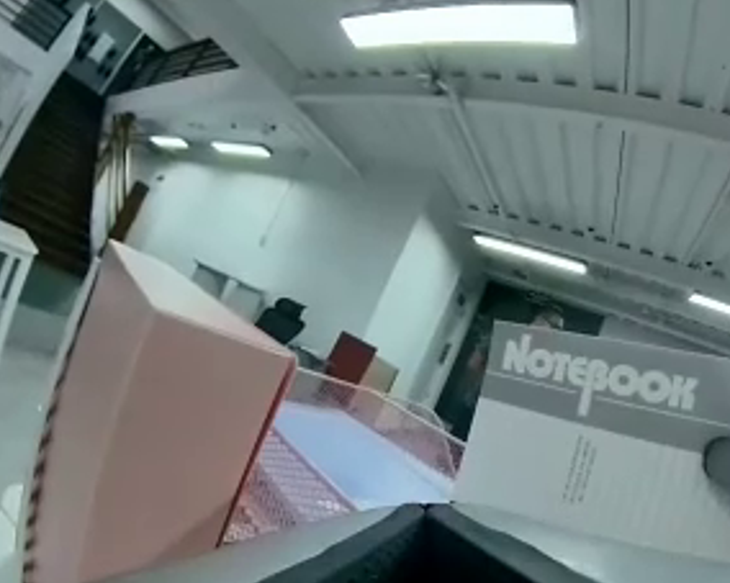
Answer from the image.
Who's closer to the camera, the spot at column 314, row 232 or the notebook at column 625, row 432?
the notebook at column 625, row 432
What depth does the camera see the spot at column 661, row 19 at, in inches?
49.1 inches
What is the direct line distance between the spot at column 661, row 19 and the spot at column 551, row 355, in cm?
202.9 centimeters
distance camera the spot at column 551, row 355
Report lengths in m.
0.223 meters
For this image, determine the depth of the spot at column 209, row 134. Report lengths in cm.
484.7 centimeters
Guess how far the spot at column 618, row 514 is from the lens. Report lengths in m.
0.171 meters
